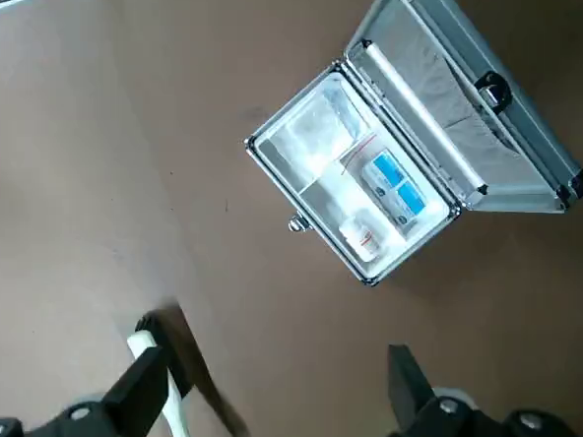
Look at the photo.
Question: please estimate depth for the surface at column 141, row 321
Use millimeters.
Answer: 624

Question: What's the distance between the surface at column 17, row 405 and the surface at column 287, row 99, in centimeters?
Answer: 67.6

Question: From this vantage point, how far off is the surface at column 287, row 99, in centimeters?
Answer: 57.7

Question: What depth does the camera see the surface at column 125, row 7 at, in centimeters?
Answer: 56.0

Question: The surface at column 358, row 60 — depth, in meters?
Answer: 0.450

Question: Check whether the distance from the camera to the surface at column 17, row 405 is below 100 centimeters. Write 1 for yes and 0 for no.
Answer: 1

